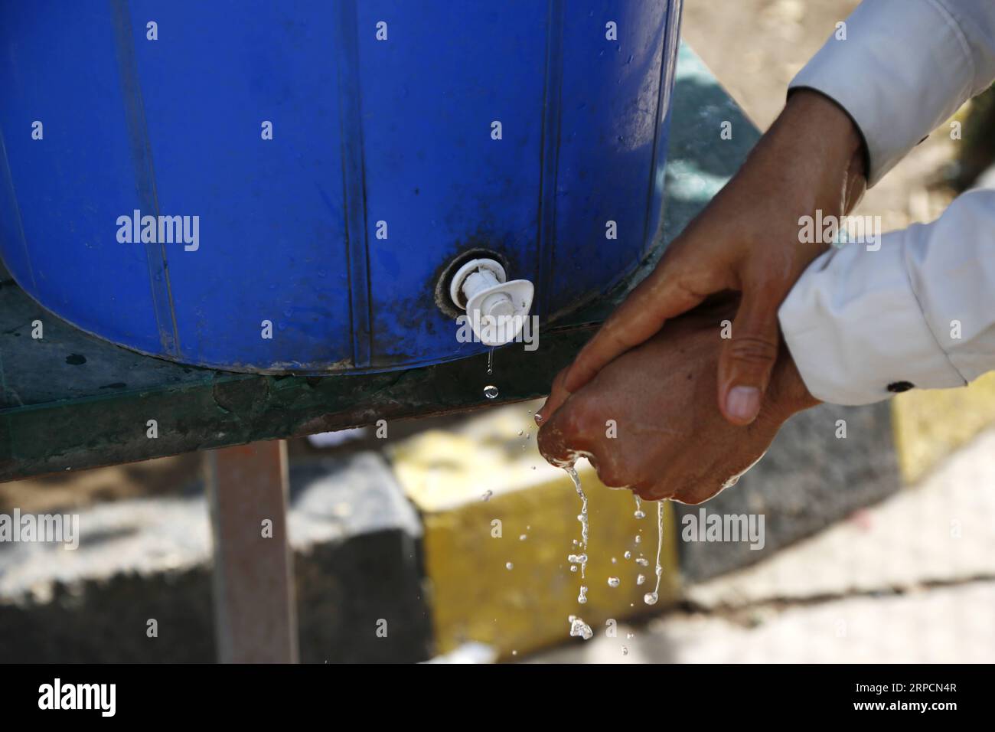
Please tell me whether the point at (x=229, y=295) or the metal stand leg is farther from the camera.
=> The metal stand leg.
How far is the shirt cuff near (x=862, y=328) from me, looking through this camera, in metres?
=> 0.98 m.
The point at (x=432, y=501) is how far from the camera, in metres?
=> 2.02 m.
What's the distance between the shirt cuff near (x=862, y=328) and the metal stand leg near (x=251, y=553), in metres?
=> 0.64 m.
